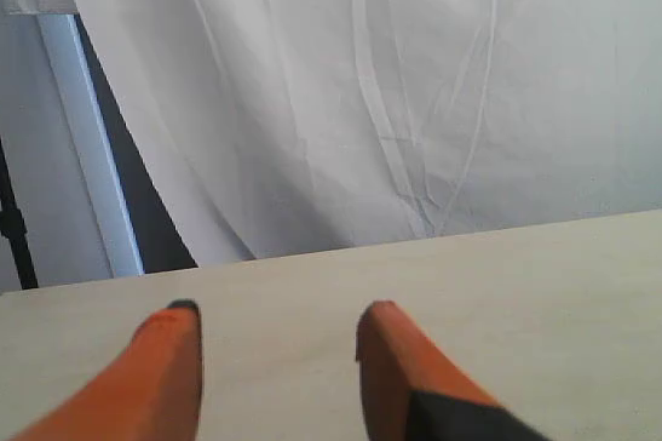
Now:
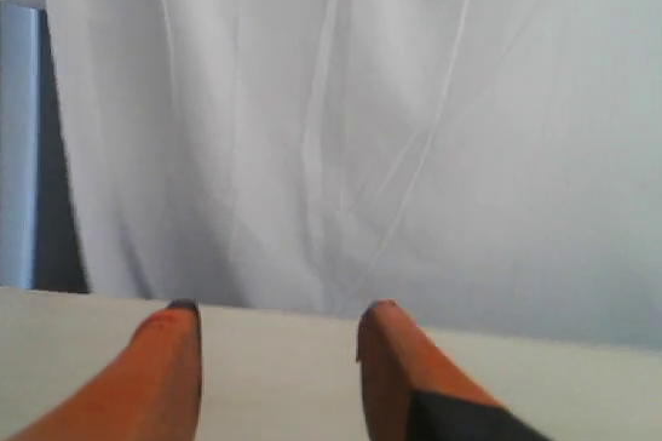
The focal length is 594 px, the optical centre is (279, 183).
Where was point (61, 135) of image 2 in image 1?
[126, 128]
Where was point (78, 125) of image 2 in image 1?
[139, 114]
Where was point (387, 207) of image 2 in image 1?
[464, 117]
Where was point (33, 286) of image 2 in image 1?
[143, 272]
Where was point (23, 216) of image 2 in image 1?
[116, 211]
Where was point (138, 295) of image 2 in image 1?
[238, 260]
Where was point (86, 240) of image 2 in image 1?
[176, 221]
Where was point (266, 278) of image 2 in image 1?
[356, 217]
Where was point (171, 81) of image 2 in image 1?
[214, 48]
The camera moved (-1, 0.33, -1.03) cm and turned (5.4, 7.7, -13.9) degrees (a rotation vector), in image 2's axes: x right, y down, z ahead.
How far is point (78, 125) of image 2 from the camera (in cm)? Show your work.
Match in image 1: (139, 114)
Lens distortion: small
Without the rotation = (139, 114) rotated by (-5.4, -7.7, 13.9) degrees = (69, 126)
Disparity in x = 69 - 78 = -9 px, too small to triangulate
Depth: about 79.0 cm
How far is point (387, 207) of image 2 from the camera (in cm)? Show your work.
Match in image 1: (464, 117)
Lens distortion: small
Without the rotation = (464, 117) rotated by (-5.4, -7.7, 13.9) degrees = (383, 209)
Disparity in x = 383 - 387 = -4 px, too small to triangulate
Depth: about 80.2 cm
